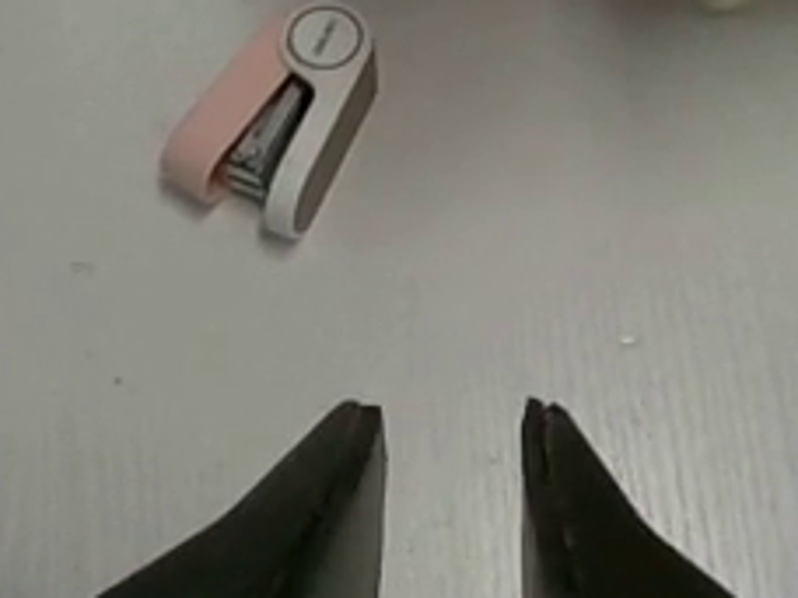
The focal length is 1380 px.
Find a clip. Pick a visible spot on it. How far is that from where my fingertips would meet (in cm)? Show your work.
Where the fingertips would meet: pixel (450, 439), depth ≈ 14.9 cm
Clip: pixel (271, 134), depth ≈ 37.7 cm
Ahead = object depth − fingertip depth = 37.7 − 14.9 = 22.8 cm
Right of the fingertips ≈ -5.9 cm
Down from the fingertips ≈ -5.8 cm
Distance = √(ahead² + right² + down²) = √(22.8² + (-5.9)² + (-5.8)²) = 24.3 cm
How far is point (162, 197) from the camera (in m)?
0.39
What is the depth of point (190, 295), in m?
0.38
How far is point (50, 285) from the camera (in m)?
0.38
